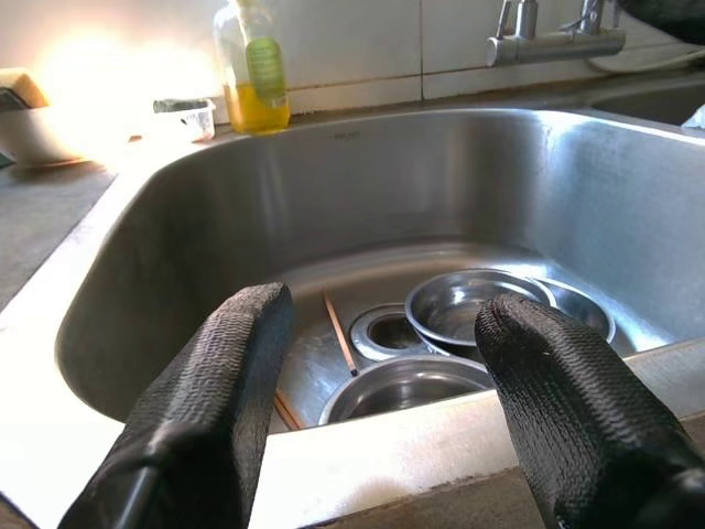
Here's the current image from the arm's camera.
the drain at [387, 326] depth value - 51.4cm
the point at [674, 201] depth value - 38.0cm
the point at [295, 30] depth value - 53.2cm
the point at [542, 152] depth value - 50.2cm
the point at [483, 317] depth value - 9.9cm
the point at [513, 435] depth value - 9.0cm
